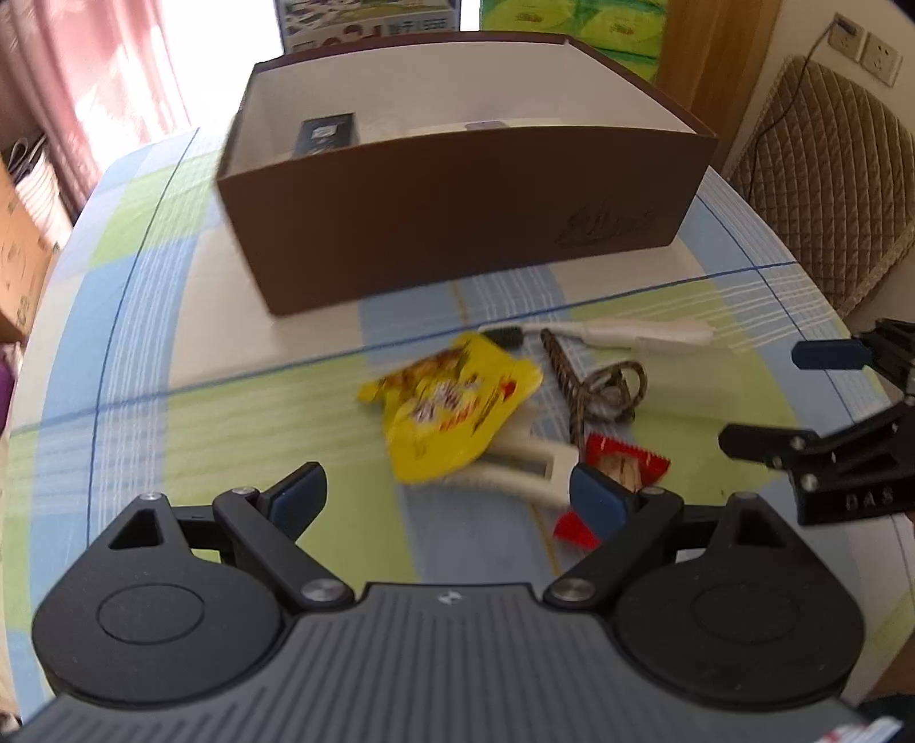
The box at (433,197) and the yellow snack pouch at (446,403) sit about 119 mm from each other.
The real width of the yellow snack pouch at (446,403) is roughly 83 mm.
